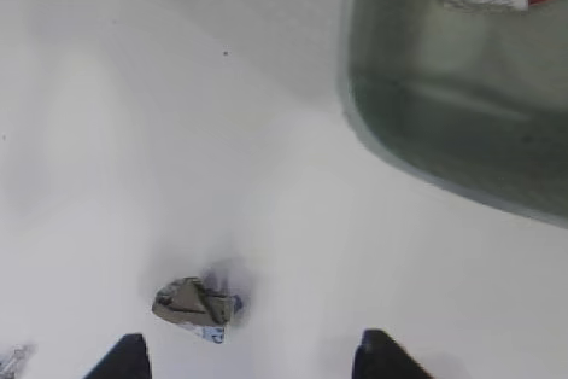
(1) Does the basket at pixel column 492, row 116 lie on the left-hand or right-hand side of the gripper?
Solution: right
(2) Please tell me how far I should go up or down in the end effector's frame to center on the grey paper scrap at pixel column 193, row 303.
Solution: down by 6.2 cm
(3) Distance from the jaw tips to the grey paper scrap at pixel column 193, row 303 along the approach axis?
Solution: approximately 11.7 cm
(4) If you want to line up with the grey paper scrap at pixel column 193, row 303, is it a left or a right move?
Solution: left
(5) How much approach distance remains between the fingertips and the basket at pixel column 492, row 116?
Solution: approximately 15.6 cm
